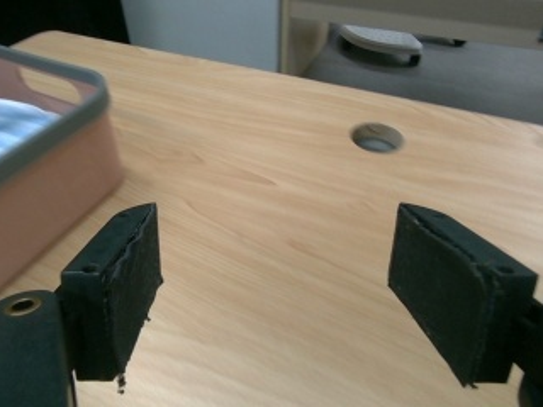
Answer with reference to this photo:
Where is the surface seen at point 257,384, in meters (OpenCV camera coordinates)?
(-0.008, 0.099, 0.201)

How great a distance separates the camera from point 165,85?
436 millimetres

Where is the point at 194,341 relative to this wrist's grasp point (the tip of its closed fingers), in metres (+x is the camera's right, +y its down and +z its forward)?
(-0.046, 0.076, 0.104)

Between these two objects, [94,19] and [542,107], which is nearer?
[94,19]

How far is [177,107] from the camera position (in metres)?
0.40

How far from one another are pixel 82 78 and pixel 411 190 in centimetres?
27.7

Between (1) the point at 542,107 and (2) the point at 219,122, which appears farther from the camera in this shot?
(1) the point at 542,107

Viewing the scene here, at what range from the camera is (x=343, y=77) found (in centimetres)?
163.9

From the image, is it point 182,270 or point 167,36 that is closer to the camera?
point 182,270

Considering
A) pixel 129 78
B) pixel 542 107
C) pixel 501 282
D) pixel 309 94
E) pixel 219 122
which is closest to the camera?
pixel 501 282

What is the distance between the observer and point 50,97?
1.034 feet

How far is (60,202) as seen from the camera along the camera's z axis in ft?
0.83

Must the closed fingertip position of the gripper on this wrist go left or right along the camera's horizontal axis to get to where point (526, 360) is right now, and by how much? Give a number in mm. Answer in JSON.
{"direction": "right", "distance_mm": 45}

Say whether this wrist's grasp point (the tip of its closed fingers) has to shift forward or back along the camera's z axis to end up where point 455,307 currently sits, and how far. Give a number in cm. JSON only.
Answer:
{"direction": "back", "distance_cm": 3.6}

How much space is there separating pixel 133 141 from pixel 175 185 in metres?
0.08

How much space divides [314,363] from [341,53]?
1824 mm

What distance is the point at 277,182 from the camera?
31.6cm

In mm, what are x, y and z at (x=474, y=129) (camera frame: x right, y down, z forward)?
(197, -72, 373)

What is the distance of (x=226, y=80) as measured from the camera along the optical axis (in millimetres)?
445

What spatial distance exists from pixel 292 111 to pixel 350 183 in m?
0.12

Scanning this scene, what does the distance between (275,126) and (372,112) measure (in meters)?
0.10

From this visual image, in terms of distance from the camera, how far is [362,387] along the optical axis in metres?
0.20

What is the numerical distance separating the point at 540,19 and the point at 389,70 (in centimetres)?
65.0

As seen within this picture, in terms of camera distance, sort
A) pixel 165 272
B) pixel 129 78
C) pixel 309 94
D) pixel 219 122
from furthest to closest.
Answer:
pixel 129 78 → pixel 309 94 → pixel 219 122 → pixel 165 272

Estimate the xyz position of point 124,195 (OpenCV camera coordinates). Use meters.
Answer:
(-0.124, -0.006, 0.302)

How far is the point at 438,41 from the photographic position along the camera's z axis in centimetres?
188.9

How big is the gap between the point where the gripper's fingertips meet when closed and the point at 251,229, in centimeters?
16.7
